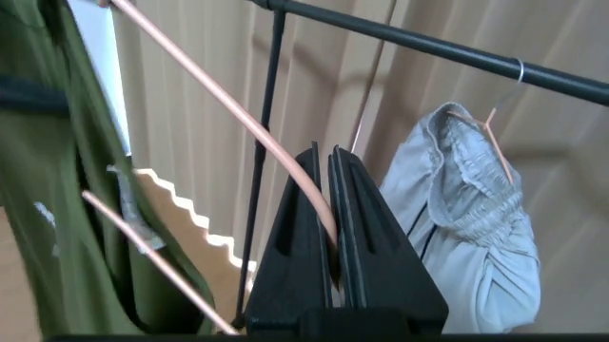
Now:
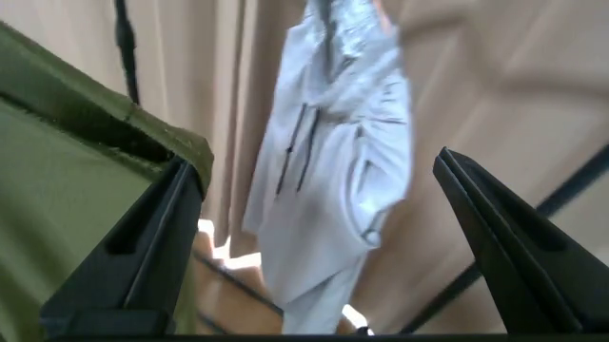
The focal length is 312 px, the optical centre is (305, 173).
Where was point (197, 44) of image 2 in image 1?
[308, 141]
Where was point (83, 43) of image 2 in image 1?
[212, 130]
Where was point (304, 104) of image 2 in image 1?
[420, 214]
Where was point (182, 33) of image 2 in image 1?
[298, 133]
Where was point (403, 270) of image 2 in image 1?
out of view
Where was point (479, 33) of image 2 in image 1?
[584, 162]
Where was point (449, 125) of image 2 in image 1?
[553, 239]
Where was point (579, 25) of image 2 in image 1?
out of view
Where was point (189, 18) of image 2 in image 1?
[306, 122]
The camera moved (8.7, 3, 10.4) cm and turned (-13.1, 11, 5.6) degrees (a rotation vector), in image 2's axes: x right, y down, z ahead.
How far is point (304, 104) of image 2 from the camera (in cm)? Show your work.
Match in image 1: (420, 214)
Lens distortion: small
With the camera's turn undone = (420, 214) rotated by (13.1, -11, -5.6) degrees = (355, 134)
Disparity in x = 355 - 304 = 51 px
Pixels from centre = 355 - 305 = 50 px
Depth = (focal length * move right - pixels from centre * move ahead) / disparity = (312 * 8.7 - 50 * 10.4) / 51 = (2714.4 - 520) / 51 = 2194.4 / 51 = 43.0 cm
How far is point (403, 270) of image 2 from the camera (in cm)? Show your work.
Match in image 1: out of view, so can't triangulate
Estimated depth ~ 84.4 cm
